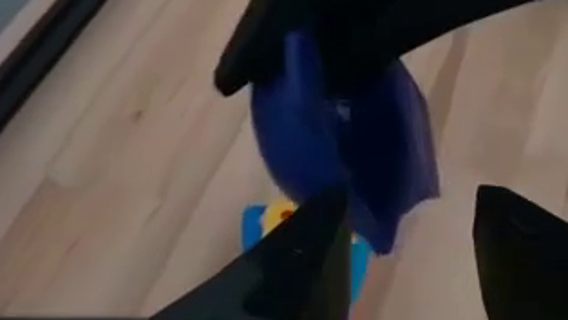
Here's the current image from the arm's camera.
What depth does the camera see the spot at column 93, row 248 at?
~39.0 cm

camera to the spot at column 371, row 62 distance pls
~11.3 cm

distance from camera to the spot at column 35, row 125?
~40.7 cm

